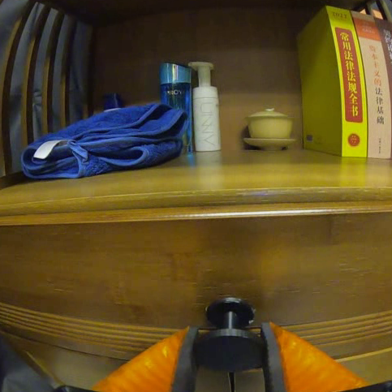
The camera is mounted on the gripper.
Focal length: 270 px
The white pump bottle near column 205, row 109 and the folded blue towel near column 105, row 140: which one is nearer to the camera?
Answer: the folded blue towel
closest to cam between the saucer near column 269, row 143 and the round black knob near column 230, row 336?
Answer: the round black knob
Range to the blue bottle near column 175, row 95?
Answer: 41.3 centimetres
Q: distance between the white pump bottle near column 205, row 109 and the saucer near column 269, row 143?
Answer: 12.7 centimetres
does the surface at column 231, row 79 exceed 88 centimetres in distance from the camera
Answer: no
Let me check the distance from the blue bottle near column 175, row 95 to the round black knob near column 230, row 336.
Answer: 41.1 centimetres
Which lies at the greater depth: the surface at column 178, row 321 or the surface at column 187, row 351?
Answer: the surface at column 178, row 321
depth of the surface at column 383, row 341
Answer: 13.4 centimetres
